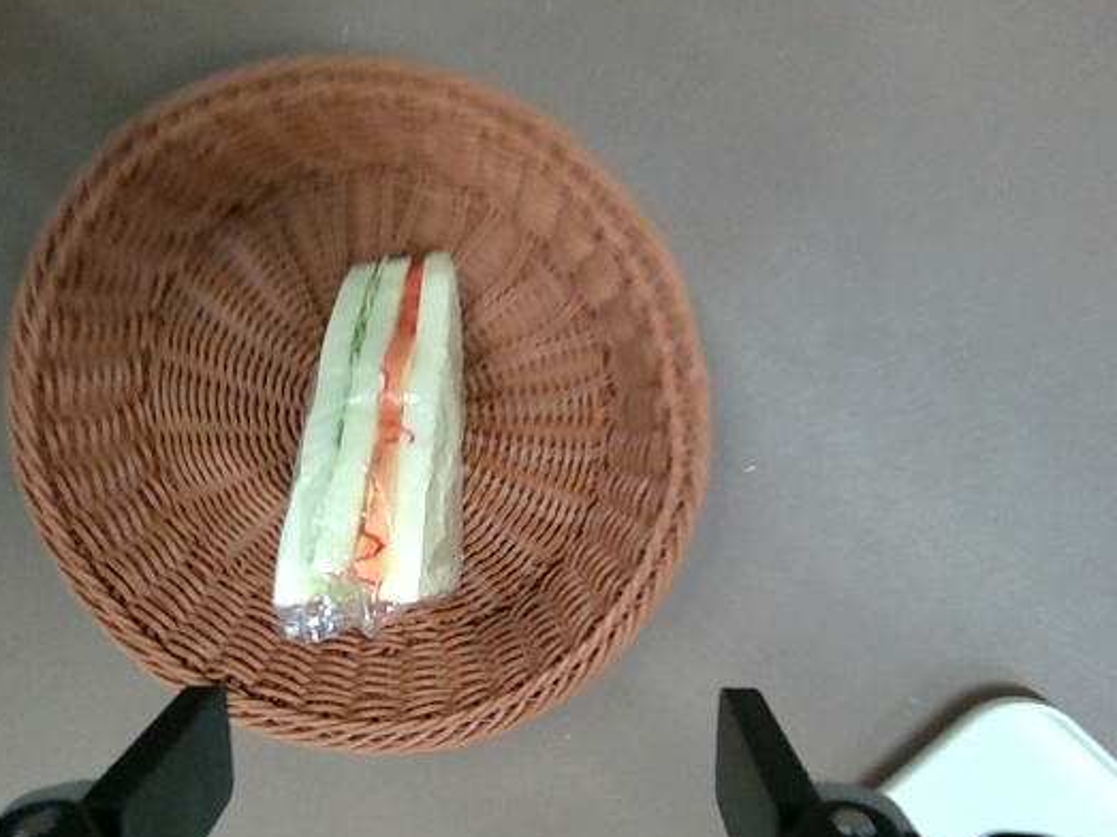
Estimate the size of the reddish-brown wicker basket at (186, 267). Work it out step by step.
True span: about 29.0 cm
Edges: (11, 404), (708, 404)
Apparent span = 708 - 11 = 697 px
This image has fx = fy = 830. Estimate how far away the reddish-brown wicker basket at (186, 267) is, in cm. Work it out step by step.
Distance from the camera = focal length * true span / apparent span = 830 * 29.0 / 697 = 34.5 cm
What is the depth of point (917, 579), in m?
0.400
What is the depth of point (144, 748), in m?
0.123
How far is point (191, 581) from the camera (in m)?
0.391
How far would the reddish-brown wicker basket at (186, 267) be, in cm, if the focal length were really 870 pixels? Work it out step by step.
Distance from the camera = focal length * true span / apparent span = 870 * 29.0 / 697 = 36.2 cm
